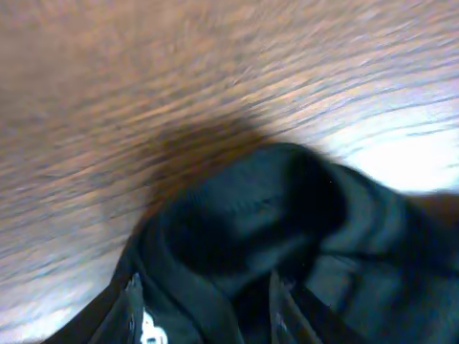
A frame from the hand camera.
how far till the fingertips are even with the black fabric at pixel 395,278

0.005 meters

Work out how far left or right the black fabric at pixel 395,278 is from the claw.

Right by 0.063 meters

